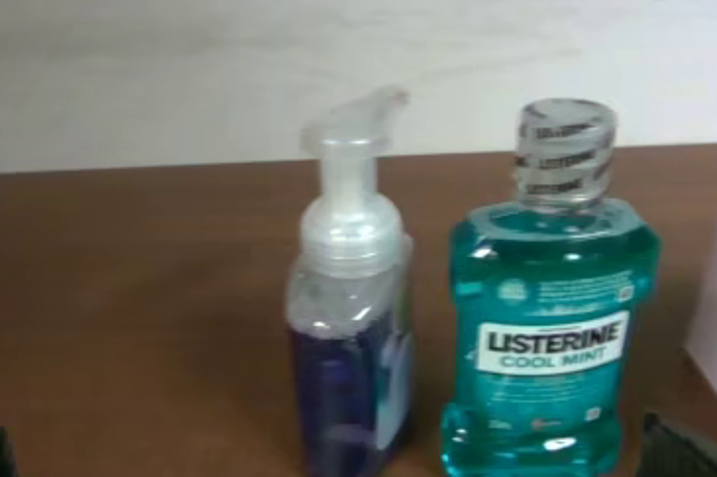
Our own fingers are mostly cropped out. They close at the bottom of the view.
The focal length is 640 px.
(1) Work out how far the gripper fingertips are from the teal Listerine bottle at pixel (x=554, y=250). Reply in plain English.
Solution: The straight-line distance between the gripper tips and the teal Listerine bottle at pixel (x=554, y=250) is 6.1 inches.
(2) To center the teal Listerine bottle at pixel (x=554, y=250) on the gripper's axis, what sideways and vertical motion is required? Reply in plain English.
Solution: The sideways and vertical offset from the gripper's axis to the teal Listerine bottle at pixel (x=554, y=250) is 3.1 inches to the right and 1.3 inches down.
